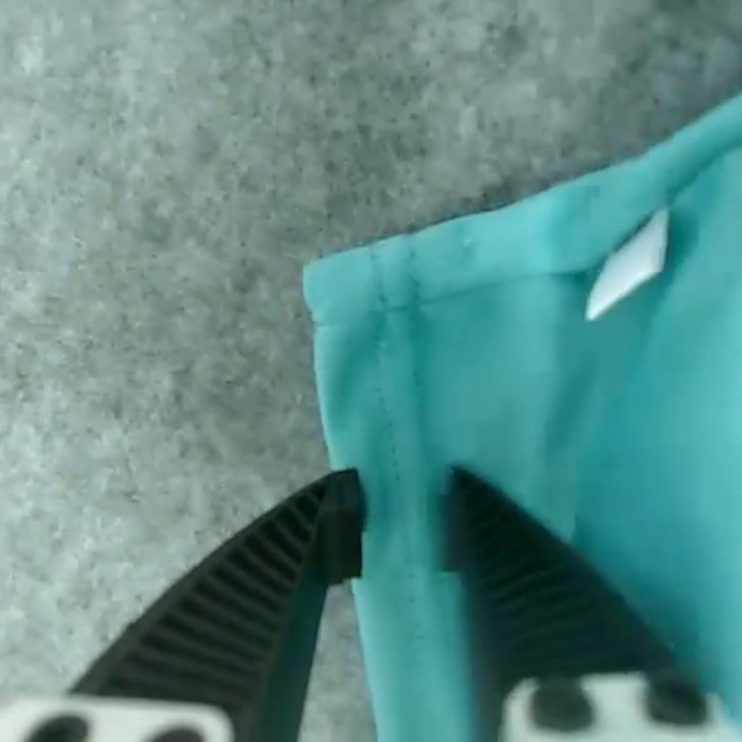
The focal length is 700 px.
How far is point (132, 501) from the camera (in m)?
0.142
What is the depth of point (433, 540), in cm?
12.7
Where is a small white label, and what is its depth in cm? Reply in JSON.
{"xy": [628, 266], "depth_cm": 11.5}
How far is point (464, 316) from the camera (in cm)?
12.3
